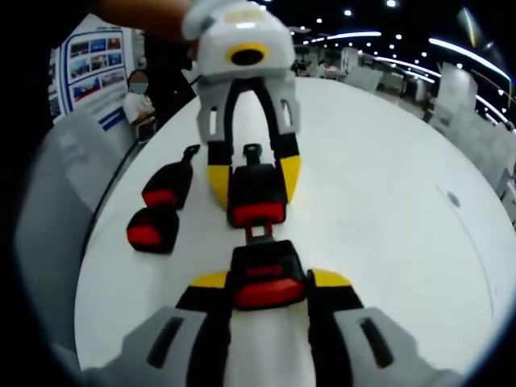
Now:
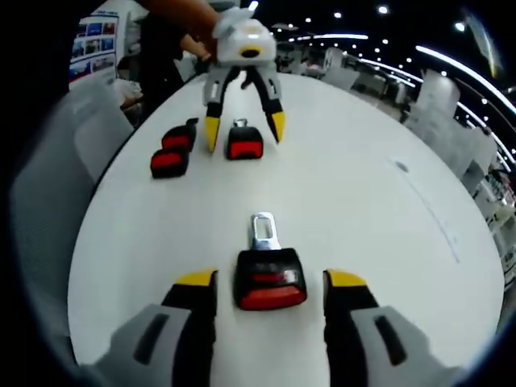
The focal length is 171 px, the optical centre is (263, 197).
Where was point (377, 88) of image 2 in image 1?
[396, 86]
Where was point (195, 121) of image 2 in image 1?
[197, 149]
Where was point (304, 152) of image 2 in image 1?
[343, 203]
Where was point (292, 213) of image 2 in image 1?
hidden
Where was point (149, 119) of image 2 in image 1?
[147, 146]
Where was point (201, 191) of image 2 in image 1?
hidden
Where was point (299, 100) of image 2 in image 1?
[325, 109]
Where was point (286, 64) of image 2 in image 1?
[304, 67]
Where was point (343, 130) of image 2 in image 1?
[384, 151]
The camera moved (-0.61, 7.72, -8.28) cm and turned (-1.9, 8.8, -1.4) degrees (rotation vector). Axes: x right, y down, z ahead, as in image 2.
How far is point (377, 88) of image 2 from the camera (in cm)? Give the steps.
Same point in image 1: (396, 86)
Lens distortion: too large to triangulate
Estimated depth ≈ 359.0 cm
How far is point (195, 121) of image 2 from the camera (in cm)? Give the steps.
Same point in image 1: (197, 149)
Lens distortion: too large to triangulate
Estimated depth ≈ 32.4 cm
